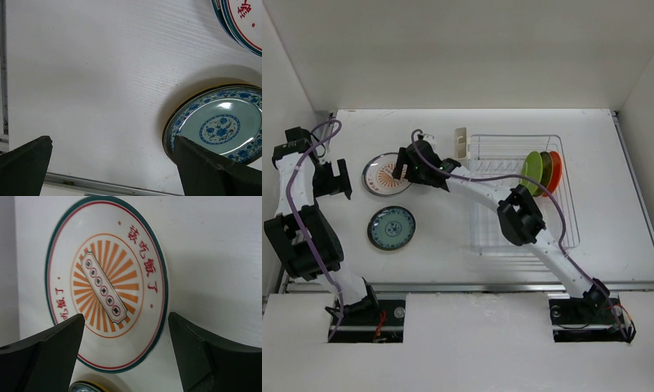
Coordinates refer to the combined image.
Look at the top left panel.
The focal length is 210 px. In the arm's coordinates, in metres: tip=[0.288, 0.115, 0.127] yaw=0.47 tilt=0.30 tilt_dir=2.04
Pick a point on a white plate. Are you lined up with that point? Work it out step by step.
White plate: at (260, 19)
Spot straight below the gripper: (113, 77)
Offset right in the picture ≈ 0.139 m
Offset up in the picture ≈ 0.065 m
Picture right, in the arm's axes = (cos(yaw), sin(yaw)) = (cos(0.47), sin(0.47)) = (0.892, 0.453)
Picture up, in the arm's axes = (-sin(yaw), cos(yaw)) = (-0.453, 0.892)
Move = offset right · picture right + offset up · picture up = 0.139 · (0.892, 0.453) + 0.065 · (-0.453, 0.892) = (0.095, 0.121) m
Goal = tip + move = (0.288, 0.115) + (0.095, 0.121) = (0.383, 0.236) m
Distance to move = √(0.095² + 0.121²) = 0.154 m
Lined up (within 0.02 m)? 0.154 ≥ 0.02, so no
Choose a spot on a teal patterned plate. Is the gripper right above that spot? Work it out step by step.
Teal patterned plate: at (224, 127)
Spot straight below the gripper: (113, 77)
Offset right in the picture ≈ 0.147 m
Offset up in the picture ≈ -0.069 m
Picture right, in the arm's axes = (cos(yaw), sin(yaw)) = (cos(0.47), sin(0.47)) = (0.892, 0.453)
Picture up, in the arm's axes = (-sin(yaw), cos(yaw)) = (-0.453, 0.892)
Move = offset right · picture right + offset up · picture up = 0.147 · (0.892, 0.453) + (-0.069) · (-0.453, 0.892) = (0.162, 0.005) m
Goal = tip + move = (0.288, 0.115) + (0.162, 0.005) = (0.450, 0.120) m
Distance to move = √(0.162² + 0.005²) = 0.162 m
Lined up (within 0.02 m)? 0.162 ≥ 0.02, so no
